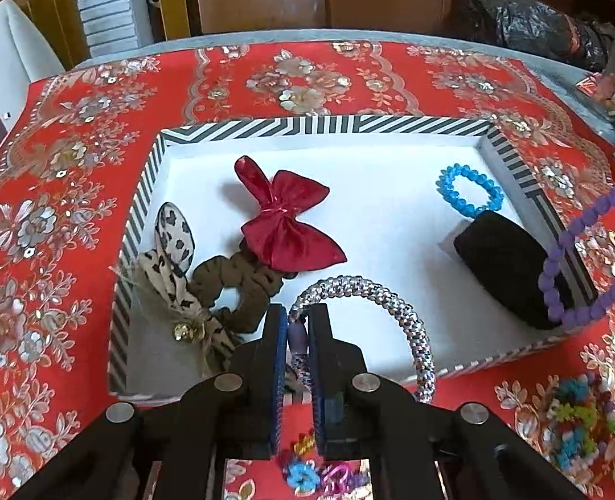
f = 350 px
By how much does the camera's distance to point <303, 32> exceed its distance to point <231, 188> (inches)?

8.8 in

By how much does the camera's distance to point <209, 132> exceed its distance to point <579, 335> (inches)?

2.9 in

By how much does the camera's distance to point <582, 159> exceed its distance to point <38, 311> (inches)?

5.4 in

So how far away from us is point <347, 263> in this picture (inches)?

9.9 in

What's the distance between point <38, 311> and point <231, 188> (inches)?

7.7 in

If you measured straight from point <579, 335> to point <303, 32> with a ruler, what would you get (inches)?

22.8 in

